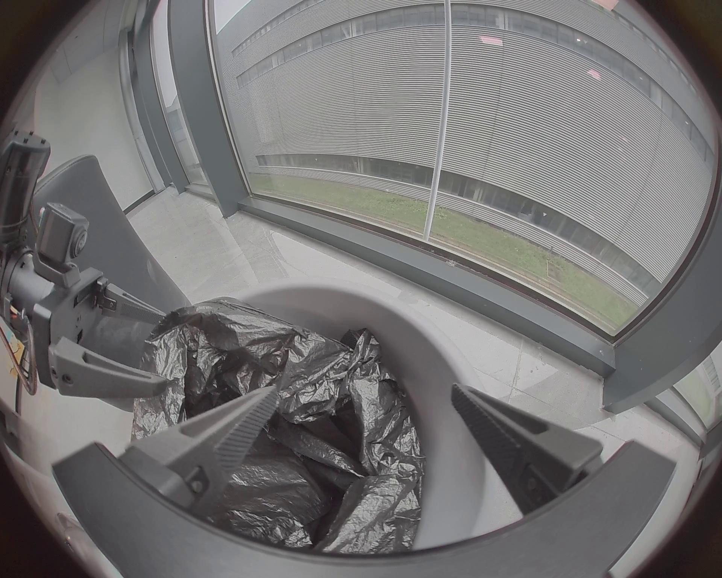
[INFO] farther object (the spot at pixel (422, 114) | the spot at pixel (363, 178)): the spot at pixel (363, 178)
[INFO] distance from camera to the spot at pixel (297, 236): 61.2 centimetres
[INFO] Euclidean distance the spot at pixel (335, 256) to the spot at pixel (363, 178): 21.8 centimetres
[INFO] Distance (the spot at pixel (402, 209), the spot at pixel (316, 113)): 34.6 centimetres
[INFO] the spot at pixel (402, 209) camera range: 45.5 centimetres
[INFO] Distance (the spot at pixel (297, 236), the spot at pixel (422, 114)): 48.9 centimetres
